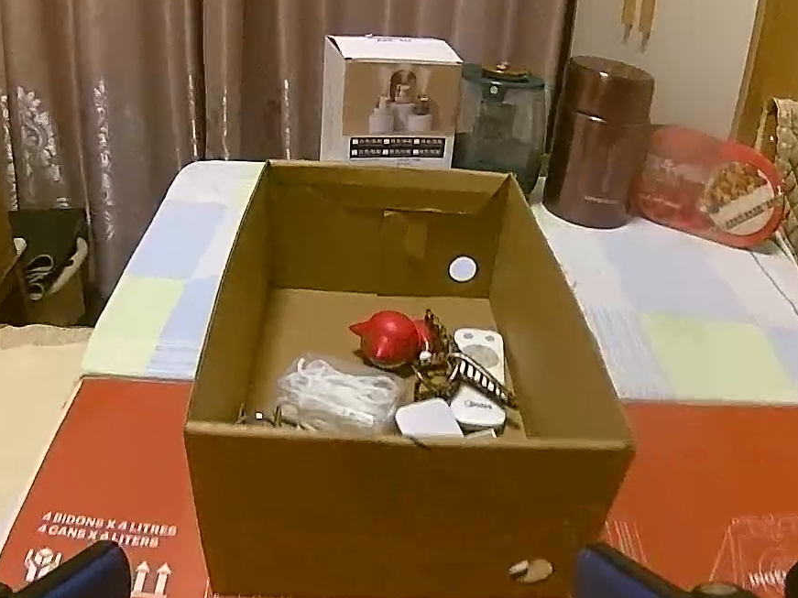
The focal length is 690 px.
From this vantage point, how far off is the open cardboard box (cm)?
32.4 cm

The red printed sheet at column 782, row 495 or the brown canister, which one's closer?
the red printed sheet

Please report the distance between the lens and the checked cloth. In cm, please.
60.9 cm

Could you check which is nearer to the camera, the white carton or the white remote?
the white remote

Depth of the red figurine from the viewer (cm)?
52.2 cm

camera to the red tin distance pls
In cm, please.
75.6 cm

